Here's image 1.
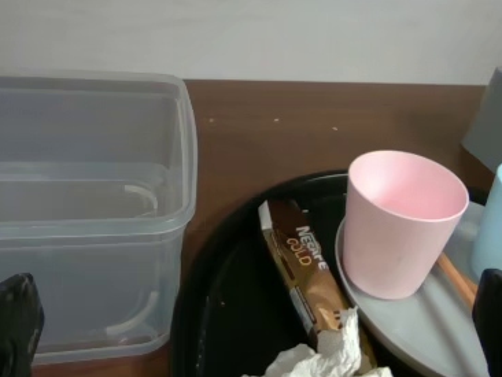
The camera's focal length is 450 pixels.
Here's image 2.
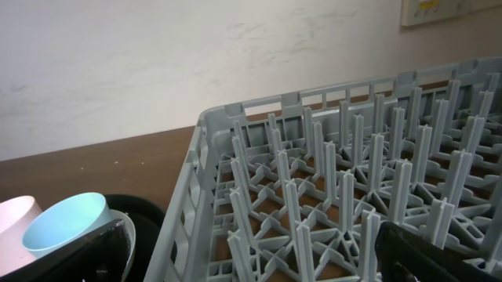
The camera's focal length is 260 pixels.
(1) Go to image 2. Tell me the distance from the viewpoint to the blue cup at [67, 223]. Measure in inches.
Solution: I'd estimate 11 inches.
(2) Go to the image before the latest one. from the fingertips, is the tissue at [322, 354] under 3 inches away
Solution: No.
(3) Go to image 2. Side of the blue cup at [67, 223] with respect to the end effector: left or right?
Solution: For the blue cup at [67, 223], it's left.
